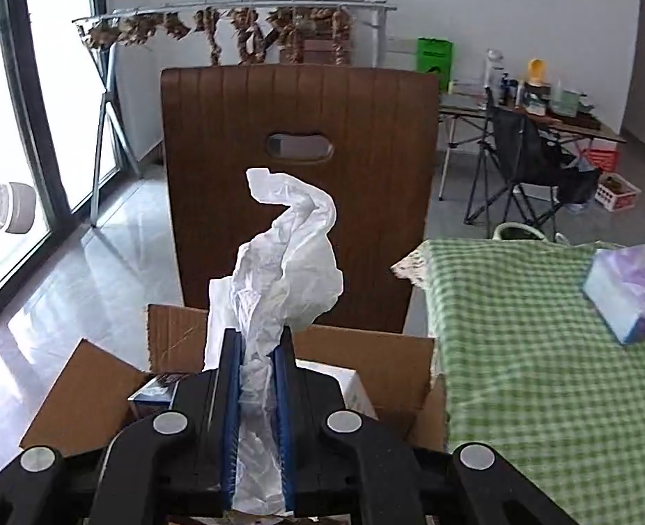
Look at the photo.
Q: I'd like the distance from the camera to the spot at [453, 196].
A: 214.7 cm
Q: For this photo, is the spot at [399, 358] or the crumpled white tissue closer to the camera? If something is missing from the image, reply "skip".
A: the crumpled white tissue
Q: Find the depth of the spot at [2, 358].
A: 117.1 cm
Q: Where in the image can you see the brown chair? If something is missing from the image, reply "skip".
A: [379, 177]
